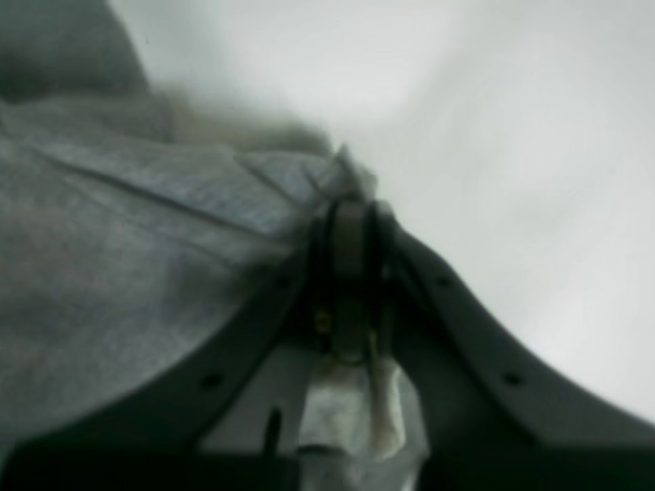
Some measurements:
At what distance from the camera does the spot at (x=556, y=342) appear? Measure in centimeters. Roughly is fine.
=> 24 centimeters
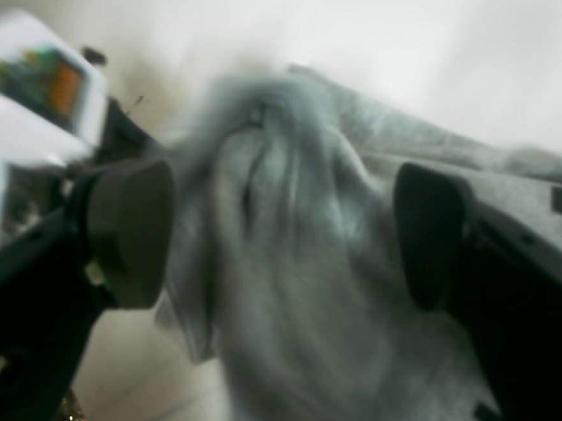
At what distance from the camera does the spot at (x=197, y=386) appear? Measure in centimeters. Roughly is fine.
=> 22 centimeters
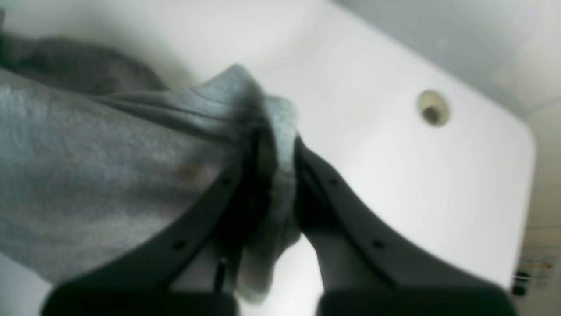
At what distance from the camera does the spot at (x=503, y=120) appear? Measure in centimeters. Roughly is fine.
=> 43 centimeters
